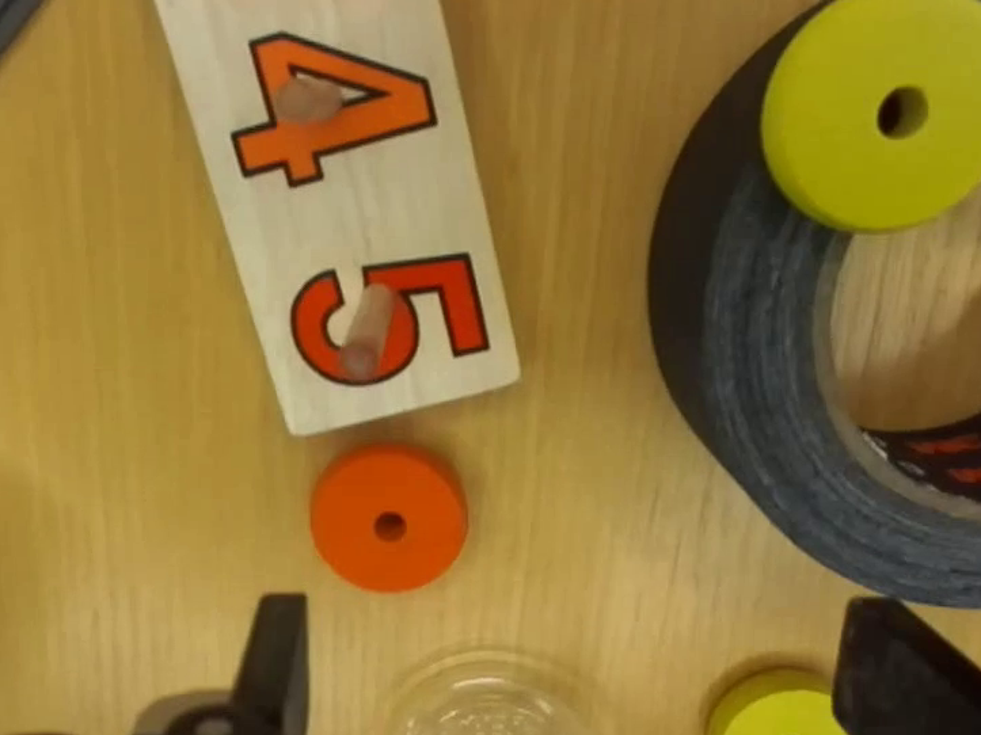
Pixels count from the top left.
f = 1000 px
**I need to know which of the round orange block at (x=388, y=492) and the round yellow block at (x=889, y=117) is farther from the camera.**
the round orange block

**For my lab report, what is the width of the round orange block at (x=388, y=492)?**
~3.6 cm

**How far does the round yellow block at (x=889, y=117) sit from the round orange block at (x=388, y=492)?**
~12.1 cm

